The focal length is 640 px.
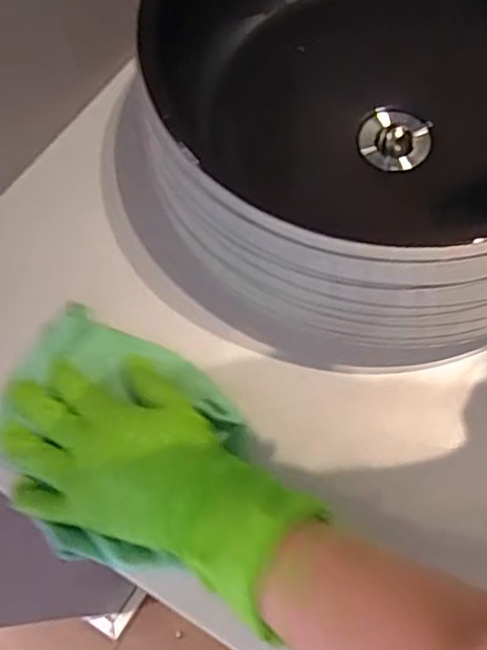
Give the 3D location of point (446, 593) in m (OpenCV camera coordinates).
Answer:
(0.095, 0.123, 0.287)

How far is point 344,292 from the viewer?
378mm

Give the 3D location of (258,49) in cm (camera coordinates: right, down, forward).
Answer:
(1.5, -23.2, 53.6)

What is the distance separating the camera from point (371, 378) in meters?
0.47

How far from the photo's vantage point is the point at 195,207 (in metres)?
0.40

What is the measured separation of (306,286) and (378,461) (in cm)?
14.6

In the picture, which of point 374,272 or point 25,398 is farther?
point 25,398

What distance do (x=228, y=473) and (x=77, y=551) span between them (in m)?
0.12

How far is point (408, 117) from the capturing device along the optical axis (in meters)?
0.52

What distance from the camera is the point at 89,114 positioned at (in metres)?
0.58

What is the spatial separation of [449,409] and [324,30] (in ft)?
1.10

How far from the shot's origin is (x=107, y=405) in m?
0.46

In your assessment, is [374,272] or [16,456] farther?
[16,456]

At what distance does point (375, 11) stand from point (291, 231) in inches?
11.38

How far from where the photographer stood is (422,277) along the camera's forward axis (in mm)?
349

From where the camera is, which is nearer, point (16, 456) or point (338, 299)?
point (338, 299)

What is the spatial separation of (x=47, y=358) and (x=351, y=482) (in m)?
0.23

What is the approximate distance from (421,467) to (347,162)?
252 millimetres

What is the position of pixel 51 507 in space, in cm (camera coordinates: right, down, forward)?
(-12.0, 11.7, 45.0)

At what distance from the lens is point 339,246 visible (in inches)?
13.56

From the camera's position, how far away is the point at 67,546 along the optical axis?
43.7 cm
